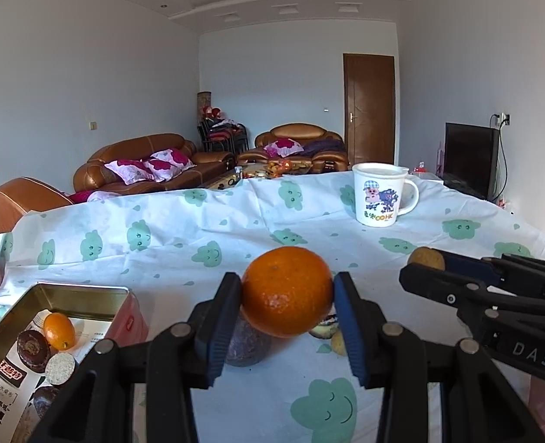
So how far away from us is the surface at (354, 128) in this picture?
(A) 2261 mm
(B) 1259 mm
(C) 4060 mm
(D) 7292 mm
C
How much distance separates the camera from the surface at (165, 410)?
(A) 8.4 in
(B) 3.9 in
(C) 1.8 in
C
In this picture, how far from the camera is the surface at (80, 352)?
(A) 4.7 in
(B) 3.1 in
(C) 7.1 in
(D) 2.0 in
C
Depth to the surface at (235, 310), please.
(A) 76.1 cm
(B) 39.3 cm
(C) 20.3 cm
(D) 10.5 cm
D
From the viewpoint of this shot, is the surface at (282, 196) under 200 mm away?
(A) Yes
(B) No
B
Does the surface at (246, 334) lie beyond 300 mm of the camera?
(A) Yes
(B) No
B
